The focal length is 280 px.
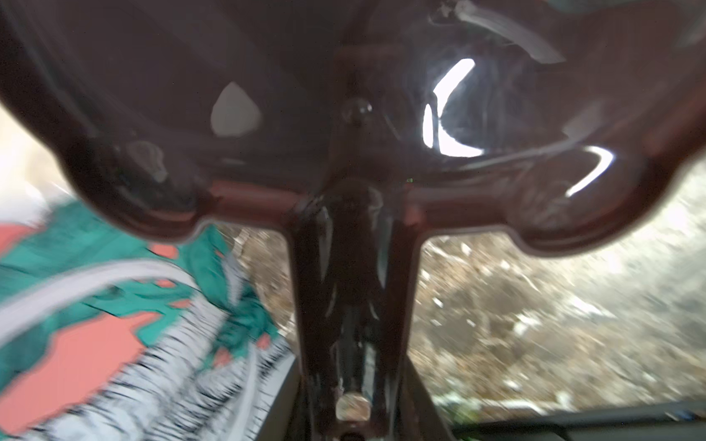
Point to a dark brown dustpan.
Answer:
(263, 75)

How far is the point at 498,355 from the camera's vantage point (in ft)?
0.955

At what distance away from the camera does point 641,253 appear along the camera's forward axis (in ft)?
0.665

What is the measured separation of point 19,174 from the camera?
144 mm

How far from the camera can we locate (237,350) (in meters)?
0.524

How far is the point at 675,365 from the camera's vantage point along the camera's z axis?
0.698ft

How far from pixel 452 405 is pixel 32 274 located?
60.1 centimetres

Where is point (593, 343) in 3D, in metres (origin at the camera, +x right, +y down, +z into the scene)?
(0.200, 0.095, 0.239)

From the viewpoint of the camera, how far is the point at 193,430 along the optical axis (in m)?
0.436

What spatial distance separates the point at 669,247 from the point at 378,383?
245 mm

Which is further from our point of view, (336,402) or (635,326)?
(635,326)

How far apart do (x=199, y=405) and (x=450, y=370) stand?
391 millimetres

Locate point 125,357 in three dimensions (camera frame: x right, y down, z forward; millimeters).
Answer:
(-340, 191, 427)

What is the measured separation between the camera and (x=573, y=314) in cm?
24.0

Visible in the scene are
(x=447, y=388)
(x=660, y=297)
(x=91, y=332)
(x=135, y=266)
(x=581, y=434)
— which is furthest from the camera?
(x=135, y=266)

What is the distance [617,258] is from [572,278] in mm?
32

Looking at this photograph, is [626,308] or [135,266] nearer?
[626,308]

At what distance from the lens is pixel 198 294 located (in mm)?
527
